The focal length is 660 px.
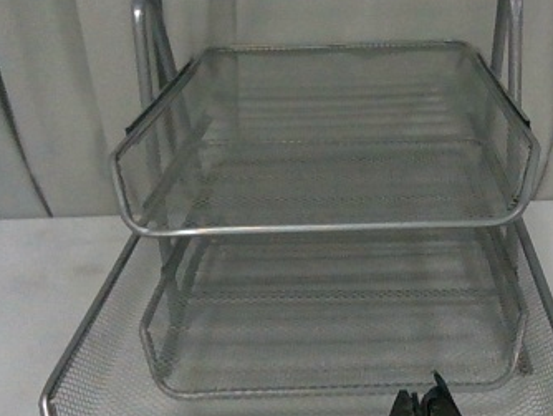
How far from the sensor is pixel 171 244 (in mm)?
488

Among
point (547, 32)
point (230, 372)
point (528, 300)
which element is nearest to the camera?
point (528, 300)

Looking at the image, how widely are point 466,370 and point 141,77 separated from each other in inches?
14.20

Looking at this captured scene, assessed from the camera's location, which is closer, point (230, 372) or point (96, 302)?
point (96, 302)

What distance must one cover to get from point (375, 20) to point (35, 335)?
1.407ft

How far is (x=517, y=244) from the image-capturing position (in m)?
0.400

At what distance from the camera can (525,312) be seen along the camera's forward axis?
0.343 metres

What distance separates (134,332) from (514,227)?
0.251 meters

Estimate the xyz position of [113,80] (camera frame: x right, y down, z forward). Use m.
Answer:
(-0.159, -0.124, 0.675)

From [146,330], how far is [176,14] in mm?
345

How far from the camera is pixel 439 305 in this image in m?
0.553

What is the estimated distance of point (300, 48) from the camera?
0.655 m

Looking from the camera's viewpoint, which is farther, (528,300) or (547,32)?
(547,32)

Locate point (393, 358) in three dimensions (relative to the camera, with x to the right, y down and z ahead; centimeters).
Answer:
(9.1, 11.8, 50.4)

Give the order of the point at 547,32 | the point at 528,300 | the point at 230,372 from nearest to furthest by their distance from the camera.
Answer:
the point at 528,300 < the point at 230,372 < the point at 547,32

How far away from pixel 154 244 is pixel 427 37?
0.354 m

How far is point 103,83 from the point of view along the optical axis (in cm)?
67.8

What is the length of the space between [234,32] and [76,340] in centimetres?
39.9

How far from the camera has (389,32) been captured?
65.8cm

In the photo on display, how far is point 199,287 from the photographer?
1.987 feet

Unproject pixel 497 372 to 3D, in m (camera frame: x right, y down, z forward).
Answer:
(0.155, 0.115, 0.444)

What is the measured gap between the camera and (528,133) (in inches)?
15.33

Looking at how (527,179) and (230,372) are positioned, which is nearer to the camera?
(527,179)
